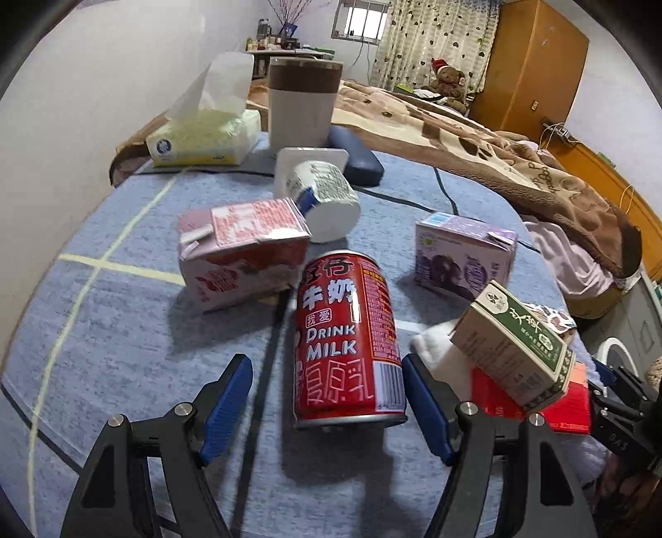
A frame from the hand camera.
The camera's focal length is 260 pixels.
Operator: depth of the spot at x=517, y=354
(Unit: cm)
Robot: 9 centimeters
Operator: Say whether the red milk can at x=346, y=339 is located less than 20 centimeters from the camera that shot this. Return a boolean.
Robot: True
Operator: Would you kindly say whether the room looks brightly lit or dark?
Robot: Brightly lit
Operator: For the log: distance between the spot at x=533, y=376 and the red milk can at x=346, y=339? (Unit: cm)
Robot: 10 centimeters
Operator: Is the spot at x=475, y=369 farther from the camera than the spot at x=533, y=376, or is it the other way around?
Robot: The spot at x=475, y=369
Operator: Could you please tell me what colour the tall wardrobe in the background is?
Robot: Orange-brown
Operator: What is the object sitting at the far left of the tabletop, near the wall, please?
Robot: A pack of tissues
